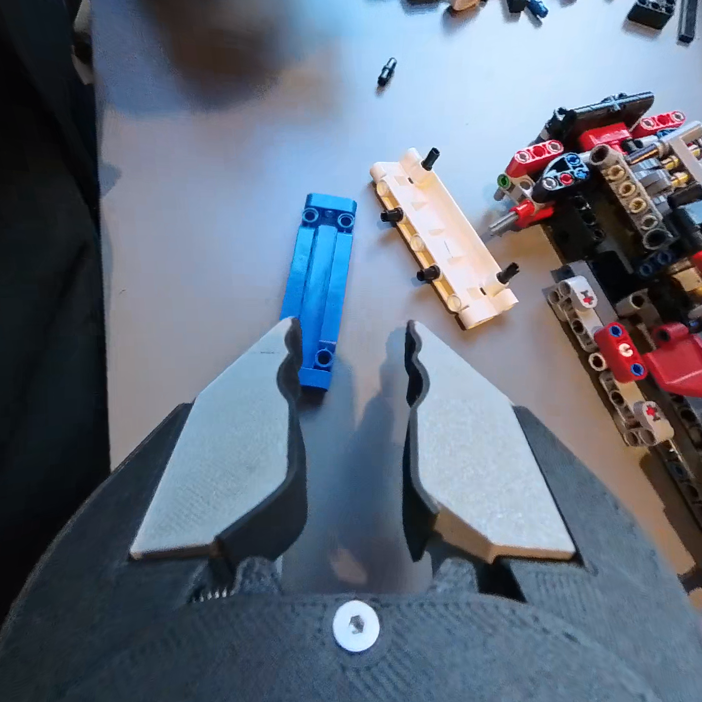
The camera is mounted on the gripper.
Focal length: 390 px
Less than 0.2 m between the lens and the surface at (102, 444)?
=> Yes
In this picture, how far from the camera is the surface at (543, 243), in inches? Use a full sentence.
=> From where the picture was taken, the surface at (543, 243) is about 7.2 in away.
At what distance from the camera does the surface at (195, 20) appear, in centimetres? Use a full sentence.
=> The distance from the camera to the surface at (195, 20) is 21.6 cm.
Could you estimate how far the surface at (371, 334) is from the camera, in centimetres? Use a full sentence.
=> From where the picture was taken, the surface at (371, 334) is about 16.4 cm away.
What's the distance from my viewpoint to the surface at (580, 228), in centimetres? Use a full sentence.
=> The range from the camera to the surface at (580, 228) is 16.5 cm.
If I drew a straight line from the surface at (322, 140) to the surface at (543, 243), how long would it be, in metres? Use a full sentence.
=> The direct distance between the surface at (322, 140) and the surface at (543, 243) works out to 0.119 m.
